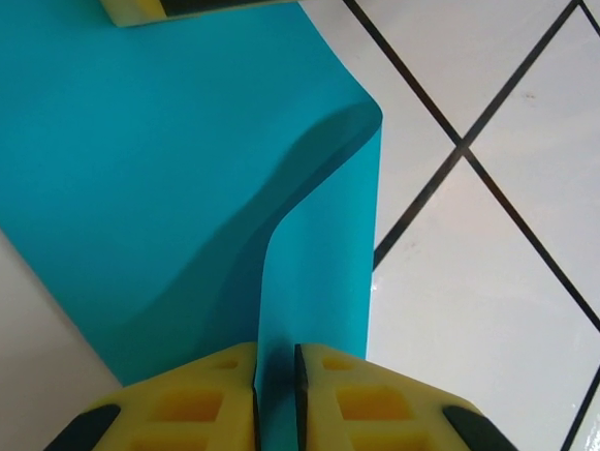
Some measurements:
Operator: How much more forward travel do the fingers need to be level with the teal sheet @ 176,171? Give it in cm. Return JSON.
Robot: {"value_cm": 2.6}
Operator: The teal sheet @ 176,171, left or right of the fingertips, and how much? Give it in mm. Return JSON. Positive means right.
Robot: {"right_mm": -26}
